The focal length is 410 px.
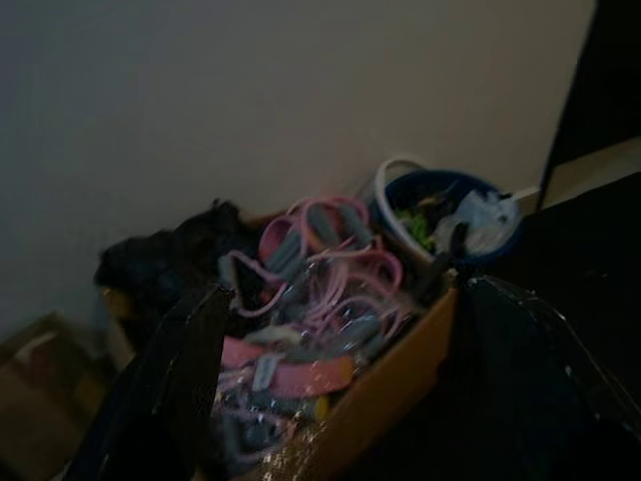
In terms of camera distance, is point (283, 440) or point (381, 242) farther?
point (381, 242)

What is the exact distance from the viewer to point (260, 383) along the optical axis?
0.57 metres

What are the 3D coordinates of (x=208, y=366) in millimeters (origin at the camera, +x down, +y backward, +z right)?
(28, -91, -26)

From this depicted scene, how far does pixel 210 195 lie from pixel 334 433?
510 millimetres

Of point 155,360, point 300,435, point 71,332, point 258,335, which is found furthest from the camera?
point 71,332

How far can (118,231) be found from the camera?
805 mm

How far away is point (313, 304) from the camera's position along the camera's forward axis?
0.72 meters

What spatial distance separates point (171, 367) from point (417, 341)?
0.66m

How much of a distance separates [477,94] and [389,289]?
541mm

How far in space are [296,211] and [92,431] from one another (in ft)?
2.56

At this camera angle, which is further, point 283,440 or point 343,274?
point 343,274

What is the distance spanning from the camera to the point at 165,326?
0.272 feet

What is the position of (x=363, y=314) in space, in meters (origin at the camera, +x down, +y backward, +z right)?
(0.127, -0.685, 0.063)

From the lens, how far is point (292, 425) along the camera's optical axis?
55.5 cm

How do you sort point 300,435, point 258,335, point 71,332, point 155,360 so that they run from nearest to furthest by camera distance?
1. point 155,360
2. point 300,435
3. point 258,335
4. point 71,332

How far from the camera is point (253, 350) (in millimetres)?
628

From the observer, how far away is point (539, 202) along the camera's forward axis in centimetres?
126.3

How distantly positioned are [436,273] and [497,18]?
55.2cm

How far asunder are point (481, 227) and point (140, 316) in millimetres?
700

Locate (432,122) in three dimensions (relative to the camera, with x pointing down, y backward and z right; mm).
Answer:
(-266, -955, 249)

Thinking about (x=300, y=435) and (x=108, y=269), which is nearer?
(x=300, y=435)

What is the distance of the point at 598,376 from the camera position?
0.222 ft

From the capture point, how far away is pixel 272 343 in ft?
2.17
